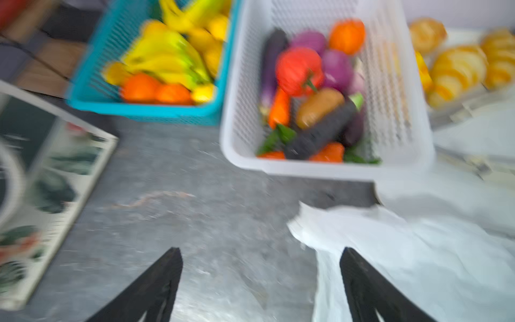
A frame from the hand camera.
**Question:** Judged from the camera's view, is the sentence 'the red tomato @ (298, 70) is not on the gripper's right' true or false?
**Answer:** false

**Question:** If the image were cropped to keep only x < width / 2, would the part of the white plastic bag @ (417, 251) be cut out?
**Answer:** yes

